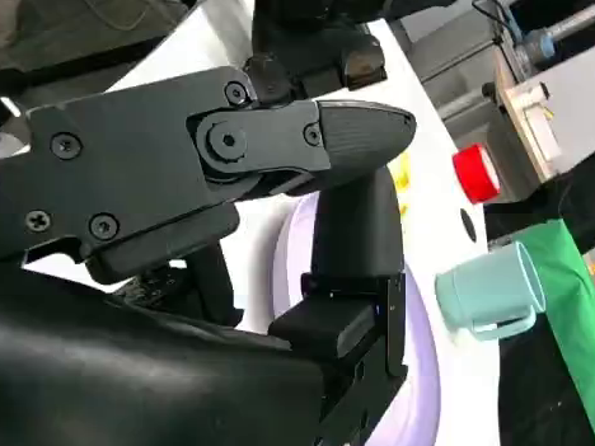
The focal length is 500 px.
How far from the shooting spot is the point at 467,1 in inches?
88.17

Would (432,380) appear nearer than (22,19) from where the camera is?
Yes

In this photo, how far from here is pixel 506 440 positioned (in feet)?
2.686

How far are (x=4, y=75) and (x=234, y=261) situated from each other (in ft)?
3.407

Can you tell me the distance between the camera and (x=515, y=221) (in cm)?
141.1

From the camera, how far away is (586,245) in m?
1.312

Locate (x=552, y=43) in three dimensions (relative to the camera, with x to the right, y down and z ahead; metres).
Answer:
(1.017, -0.718, 1.969)

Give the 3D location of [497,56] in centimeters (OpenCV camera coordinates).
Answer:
(75.2, -62.6, 186.6)

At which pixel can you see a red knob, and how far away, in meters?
(477,170), 0.778 meters

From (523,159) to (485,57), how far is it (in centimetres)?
43.7

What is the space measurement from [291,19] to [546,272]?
2.996 feet

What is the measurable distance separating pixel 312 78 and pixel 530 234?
965mm

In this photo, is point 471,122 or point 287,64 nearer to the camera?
point 287,64

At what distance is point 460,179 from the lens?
31.17 inches

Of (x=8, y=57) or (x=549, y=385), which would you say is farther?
(x=8, y=57)

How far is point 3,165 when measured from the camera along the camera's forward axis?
65 mm

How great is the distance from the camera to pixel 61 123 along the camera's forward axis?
69 millimetres

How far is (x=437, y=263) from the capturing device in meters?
0.564

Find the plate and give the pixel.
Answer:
[412, 381]
